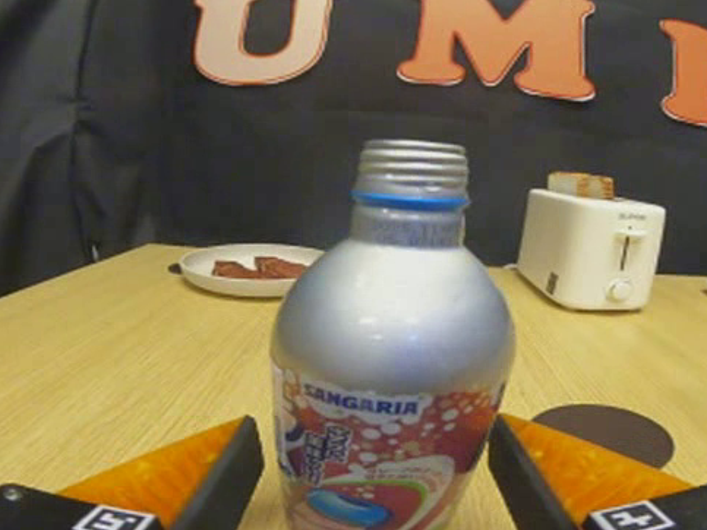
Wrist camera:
In this picture, how far from the camera is pixel [419, 331]?

~0.111 meters

What's the extra depth of pixel [224, 188] beyond pixel [24, 415]?

~0.591 meters

How much distance lies between pixel [596, 217] and pixel [316, 412], point to point?

~0.444 meters

is pixel [527, 25] further away than 1 meter from cam
(Y/N)

N

